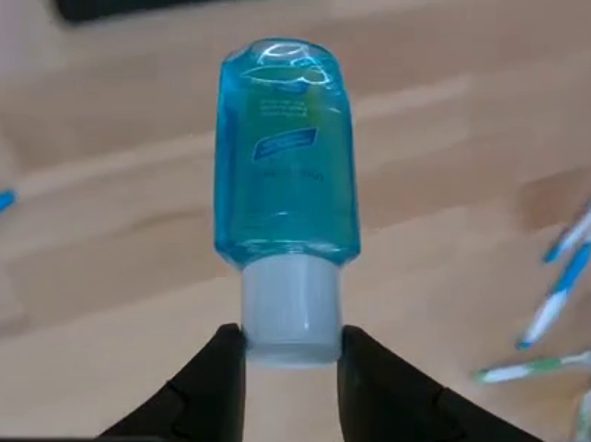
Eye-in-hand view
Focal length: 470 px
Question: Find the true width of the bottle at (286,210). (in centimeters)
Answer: 3.5 cm

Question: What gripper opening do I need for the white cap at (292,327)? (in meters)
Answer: 0.021 m

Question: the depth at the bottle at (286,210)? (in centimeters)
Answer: 11.0 cm

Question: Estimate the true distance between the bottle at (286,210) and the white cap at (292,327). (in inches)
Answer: 1.1 in

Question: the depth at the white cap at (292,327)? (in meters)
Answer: 0.101 m

